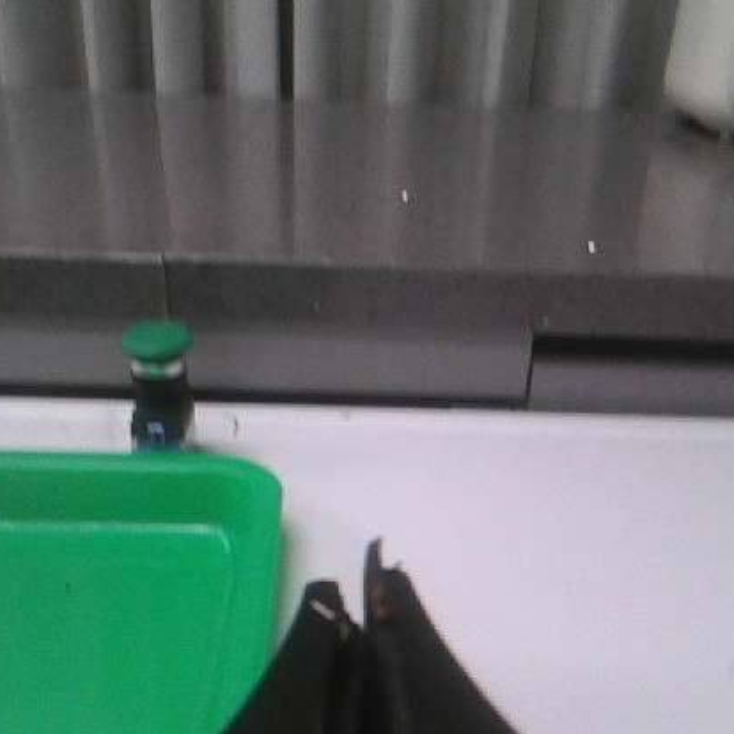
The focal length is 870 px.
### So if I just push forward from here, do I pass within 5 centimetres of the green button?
No

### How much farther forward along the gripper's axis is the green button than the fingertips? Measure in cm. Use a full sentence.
The approach depth from the fingertips to the green button is about 33.9 centimetres.

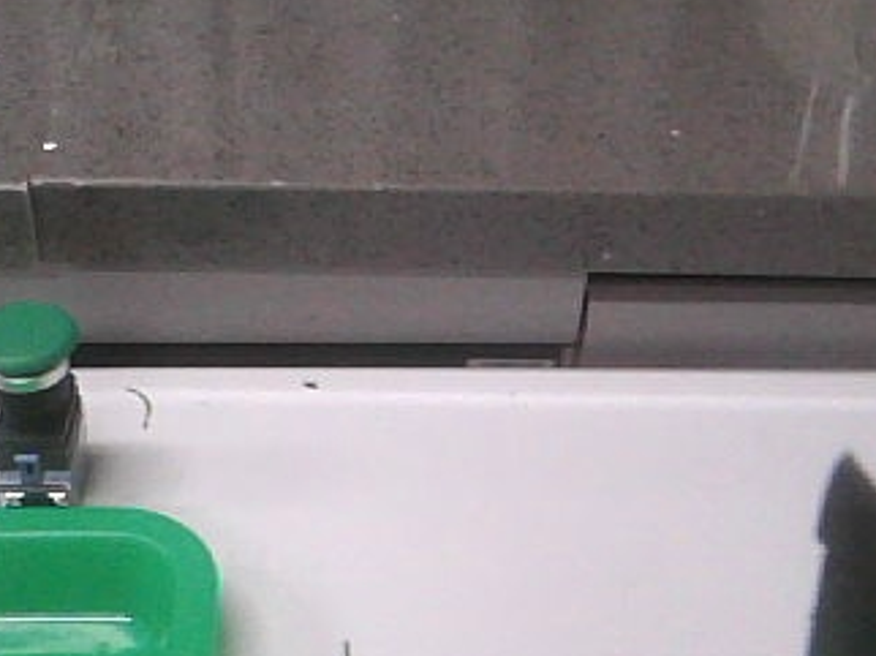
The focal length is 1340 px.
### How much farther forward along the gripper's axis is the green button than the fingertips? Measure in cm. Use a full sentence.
The approach depth from the fingertips to the green button is about 33.0 centimetres.

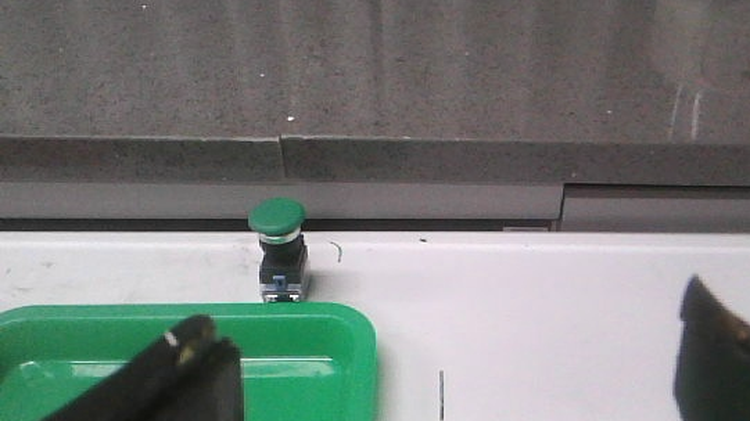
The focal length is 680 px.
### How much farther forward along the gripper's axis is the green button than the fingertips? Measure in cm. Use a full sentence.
The approach depth from the fingertips to the green button is about 33.1 centimetres.

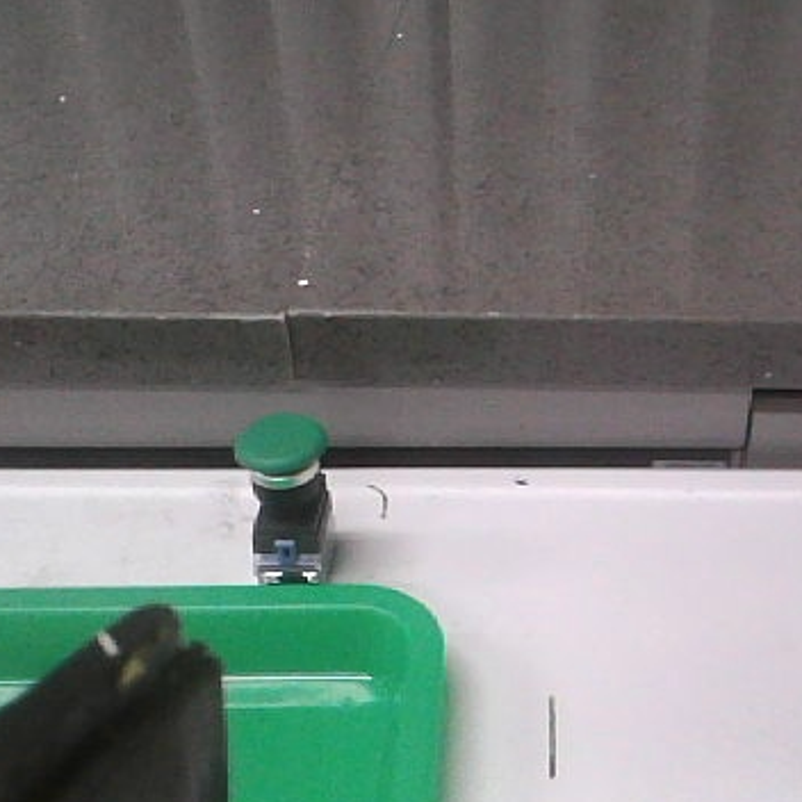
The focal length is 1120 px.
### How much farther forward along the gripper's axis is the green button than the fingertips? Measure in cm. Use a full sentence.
The approach depth from the fingertips to the green button is about 33.1 centimetres.

